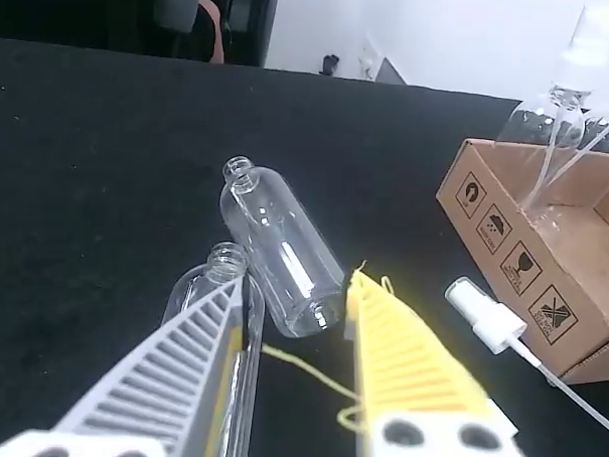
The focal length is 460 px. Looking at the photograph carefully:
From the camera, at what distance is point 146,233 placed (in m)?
0.252

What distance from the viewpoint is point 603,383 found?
0.250 m

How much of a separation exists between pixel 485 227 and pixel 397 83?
3.683 ft

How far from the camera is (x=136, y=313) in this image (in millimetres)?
218

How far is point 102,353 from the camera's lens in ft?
0.660

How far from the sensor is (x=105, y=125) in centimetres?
30.6

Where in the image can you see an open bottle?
[226,265]

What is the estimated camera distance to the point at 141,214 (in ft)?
0.854

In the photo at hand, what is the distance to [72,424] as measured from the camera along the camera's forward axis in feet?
0.253

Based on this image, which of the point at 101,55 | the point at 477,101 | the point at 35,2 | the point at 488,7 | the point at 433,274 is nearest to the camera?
the point at 433,274

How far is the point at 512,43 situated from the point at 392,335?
101.6cm

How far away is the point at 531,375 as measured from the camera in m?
0.245

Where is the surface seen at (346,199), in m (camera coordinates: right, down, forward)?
(0.029, -0.020, 0.313)

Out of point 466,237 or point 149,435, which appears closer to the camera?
point 149,435

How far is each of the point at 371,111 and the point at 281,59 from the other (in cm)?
138.9

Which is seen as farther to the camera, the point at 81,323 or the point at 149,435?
the point at 81,323

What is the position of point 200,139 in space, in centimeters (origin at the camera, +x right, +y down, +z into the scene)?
(-7.3, -6.3, 32.1)

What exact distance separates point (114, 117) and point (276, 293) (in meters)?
0.188
